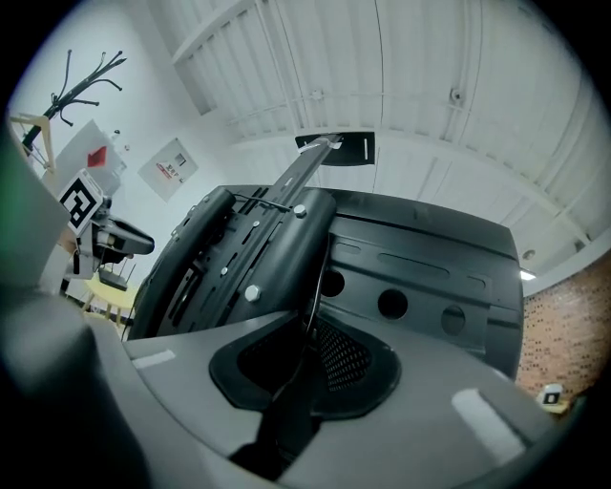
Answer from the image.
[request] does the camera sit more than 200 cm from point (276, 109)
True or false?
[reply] False.
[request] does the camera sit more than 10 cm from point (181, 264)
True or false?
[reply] True.
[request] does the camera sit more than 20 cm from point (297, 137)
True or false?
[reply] True.
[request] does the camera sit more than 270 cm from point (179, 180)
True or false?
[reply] False.
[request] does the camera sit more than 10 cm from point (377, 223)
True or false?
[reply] True.
